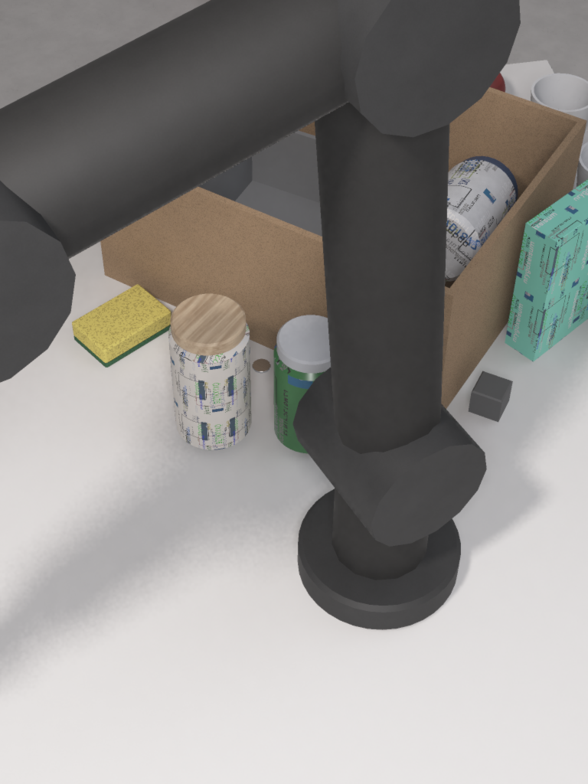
1. Now find how far the jar at x=210, y=371 is from the cube at x=490, y=396. Reply in plain English.
That's roughly 0.28m.
2. is the sponge at x=122, y=325 more distant from the lens than the spot at pixel x=23, y=140
yes
3. What is the distance between the spot at pixel x=91, y=348 and the sponge at x=122, y=325, measured point to point? Reply in plain English.
About 0.04m apart.
4. What is the depth value of the spot at pixel x=316, y=272? Reply in plain English.
I'd say 1.27m.
5. How far from the camera would you say the coin at x=261, y=365 is? Reply in plain English.
1.36m or so.
6. Report the depth value at the jar at x=210, y=371. Reply in plain English.
It's about 1.20m away.
7. Let me know the depth of the cube at x=490, y=396. Reply in plain English.
Looks like 1.30m.
8. Say whether the spot at pixel x=501, y=364 is located less than 0.7m from the camera that shot this.
no
